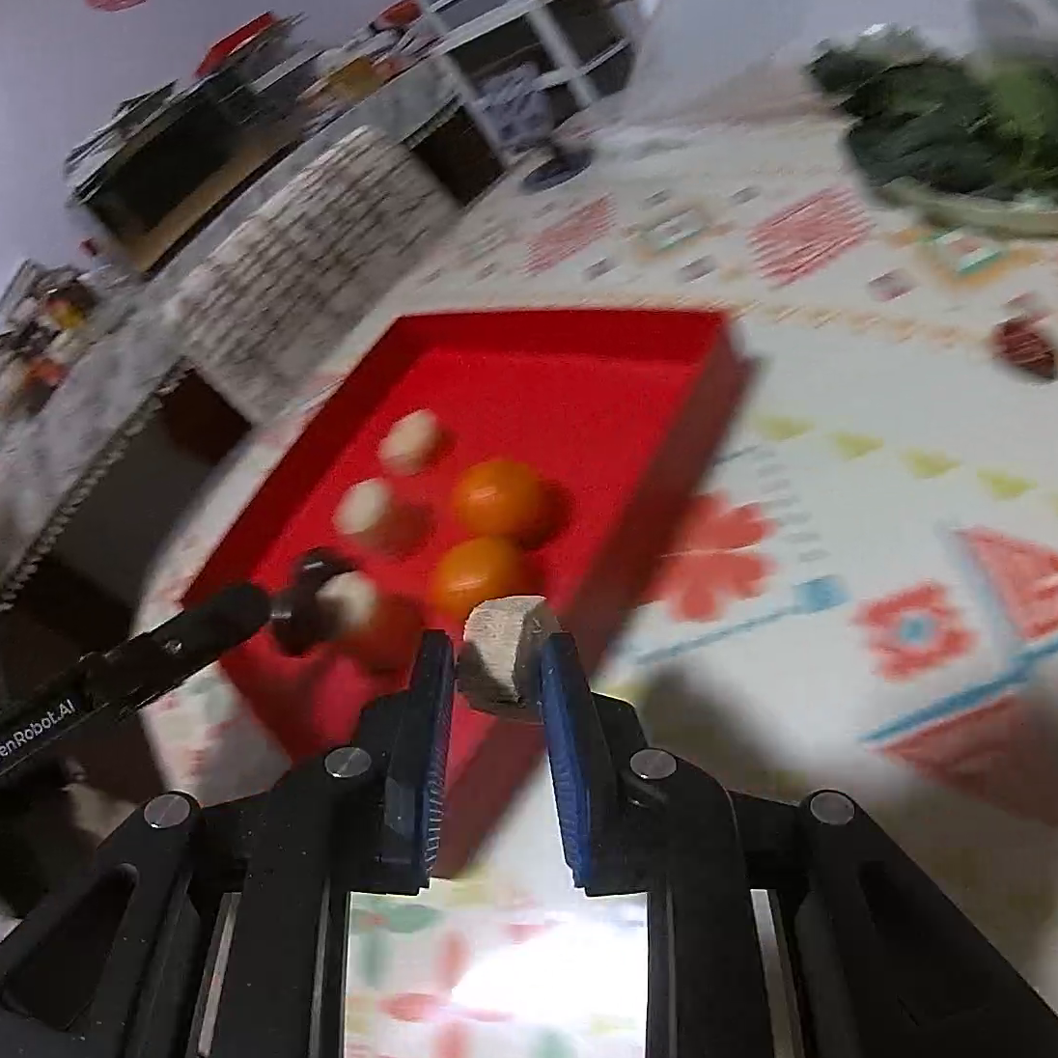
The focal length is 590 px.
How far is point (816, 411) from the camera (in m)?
0.205
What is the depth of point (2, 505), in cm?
94.0
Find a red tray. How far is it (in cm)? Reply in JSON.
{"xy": [619, 405], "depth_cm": 26.3}
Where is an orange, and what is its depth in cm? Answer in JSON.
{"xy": [479, 570], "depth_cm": 20.9}
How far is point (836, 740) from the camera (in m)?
0.136
